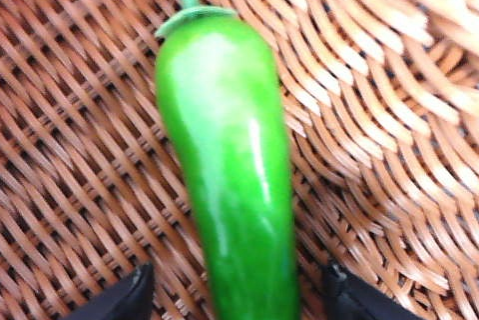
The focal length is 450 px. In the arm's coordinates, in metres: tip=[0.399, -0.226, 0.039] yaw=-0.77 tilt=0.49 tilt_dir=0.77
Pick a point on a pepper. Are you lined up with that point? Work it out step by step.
Pepper: pixel (232, 214)
Where the gripper would land: (242, 294)
Offset right in the image ≈ -0.003 m
Offset up in the image ≈ 0.021 m
Image right, in the arm's axes = (cos(yaw), sin(yaw)) = (cos(-0.77), sin(-0.77)) = (0.718, -0.696)
Image up, in the arm's axes = (-sin(yaw), cos(yaw)) = (0.696, 0.718)
Move = offset right × image right + offset up × image up = -0.003 × (0.718, -0.696) + 0.021 × (0.696, 0.718) = (0.012, 0.017) m
New position = tip + move = (0.399, -0.226) + (0.012, 0.017) = (0.411, -0.209) m
Distance to move = √(0.012² + 0.017²) = 0.021 m
Lined up (within 0.02 m)? 0.021 ≥ 0.02, so no
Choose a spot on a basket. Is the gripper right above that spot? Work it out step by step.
Basket: pixel (62, 144)
Where the gripper would land: (242, 294)
Offset right in the image ≈ -0.054 m
Offset up in the image ≈ 0.045 m
Image right, in the arm's axes = (cos(yaw), sin(yaw)) = (cos(-0.77), sin(-0.77)) = (0.718, -0.696)
Image up, in the arm's axes = (-sin(yaw), cos(yaw)) = (0.696, 0.718)
Move = offset right × image right + offset up × image up = -0.054 × (0.718, -0.696) + 0.045 × (0.696, 0.718) = (-0.007, 0.070) m
New position = tip + move = (0.399, -0.226) + (-0.007, 0.070) = (0.392, -0.156) m
Distance to move = √((-0.007)² + 0.070²) = 0.070 m
Lined up (within 0.02 m)? 0.070 ≥ 0.02, so no
